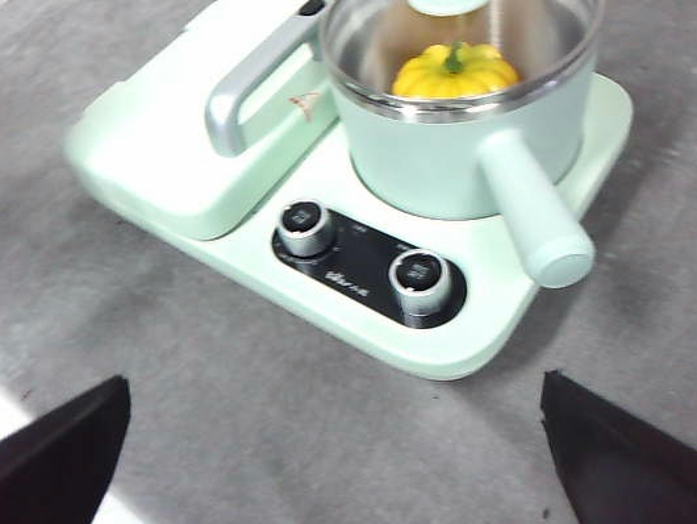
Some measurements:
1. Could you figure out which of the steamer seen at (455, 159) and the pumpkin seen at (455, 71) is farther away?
the pumpkin
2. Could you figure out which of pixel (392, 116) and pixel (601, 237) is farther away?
pixel (601, 237)
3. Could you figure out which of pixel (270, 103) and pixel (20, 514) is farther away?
pixel (270, 103)
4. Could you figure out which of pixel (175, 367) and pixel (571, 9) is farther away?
pixel (175, 367)
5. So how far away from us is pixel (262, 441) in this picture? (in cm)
36.7 centimeters
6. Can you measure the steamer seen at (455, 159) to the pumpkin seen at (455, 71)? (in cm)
8.2 centimeters
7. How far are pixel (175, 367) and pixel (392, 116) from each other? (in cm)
22.8 centimeters
